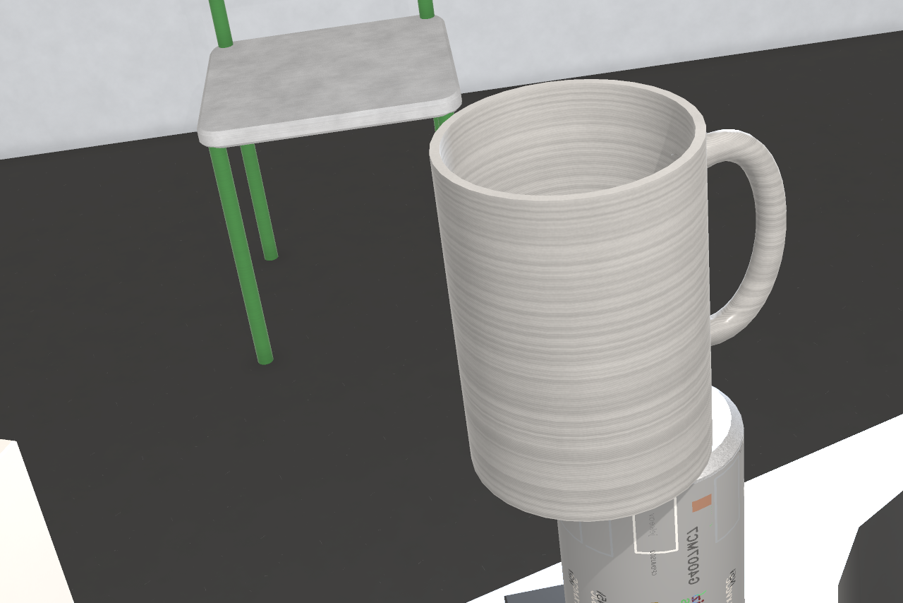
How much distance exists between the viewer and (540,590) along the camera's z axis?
2.053 feet

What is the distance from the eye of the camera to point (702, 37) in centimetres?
338.1

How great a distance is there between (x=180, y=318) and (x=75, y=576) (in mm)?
706

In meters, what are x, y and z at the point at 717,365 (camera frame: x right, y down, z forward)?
(0.446, 0.107, 2.310)

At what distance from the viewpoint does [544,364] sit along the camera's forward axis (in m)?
0.399

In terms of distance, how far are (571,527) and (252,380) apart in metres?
2.002

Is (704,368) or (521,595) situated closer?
(704,368)

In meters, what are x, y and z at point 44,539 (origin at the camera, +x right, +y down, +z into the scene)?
(-0.142, 0.083, 0.478)

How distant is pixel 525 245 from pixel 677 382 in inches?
2.74

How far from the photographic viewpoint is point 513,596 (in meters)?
0.625

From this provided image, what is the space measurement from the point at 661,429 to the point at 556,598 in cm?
22.7

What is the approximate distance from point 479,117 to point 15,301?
251.1cm

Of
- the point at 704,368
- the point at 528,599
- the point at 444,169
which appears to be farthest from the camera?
the point at 528,599

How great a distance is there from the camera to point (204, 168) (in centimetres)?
320.8

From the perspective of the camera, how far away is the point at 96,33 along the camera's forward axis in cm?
324.6

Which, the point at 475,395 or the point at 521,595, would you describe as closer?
the point at 475,395

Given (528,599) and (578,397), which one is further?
(528,599)

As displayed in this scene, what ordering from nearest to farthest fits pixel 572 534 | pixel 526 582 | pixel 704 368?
pixel 704 368 → pixel 572 534 → pixel 526 582

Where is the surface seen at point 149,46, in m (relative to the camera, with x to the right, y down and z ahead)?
(-0.719, -0.606, 3.274)

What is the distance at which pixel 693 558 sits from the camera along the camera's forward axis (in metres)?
0.461

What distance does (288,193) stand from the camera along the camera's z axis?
3.048 m

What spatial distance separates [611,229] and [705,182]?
0.131 ft

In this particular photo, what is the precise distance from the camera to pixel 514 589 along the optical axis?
76.2cm
